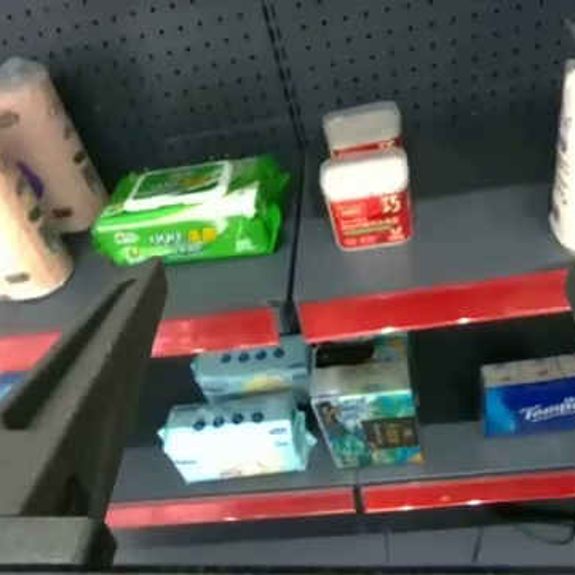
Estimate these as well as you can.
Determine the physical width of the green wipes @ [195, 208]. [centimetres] 10.7 centimetres
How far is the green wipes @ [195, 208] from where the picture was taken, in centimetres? 53.8 centimetres
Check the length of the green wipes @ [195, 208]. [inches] 7.8 inches
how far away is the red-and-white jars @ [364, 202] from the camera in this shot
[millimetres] 493 millimetres
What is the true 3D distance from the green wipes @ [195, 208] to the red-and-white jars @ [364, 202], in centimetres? 17.9 centimetres
